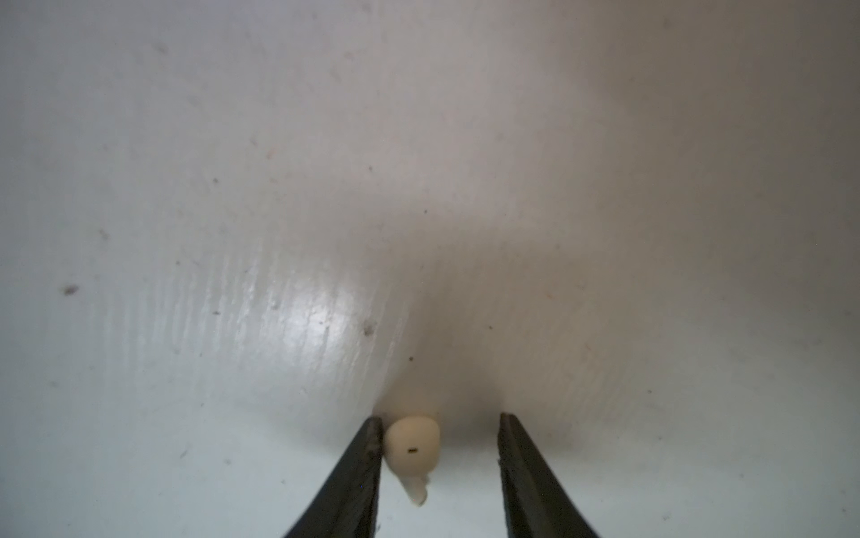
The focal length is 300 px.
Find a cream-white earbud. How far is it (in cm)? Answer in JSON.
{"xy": [410, 440], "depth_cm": 9.2}
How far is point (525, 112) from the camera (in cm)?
7.6
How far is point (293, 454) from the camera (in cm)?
9.7
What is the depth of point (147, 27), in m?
0.067
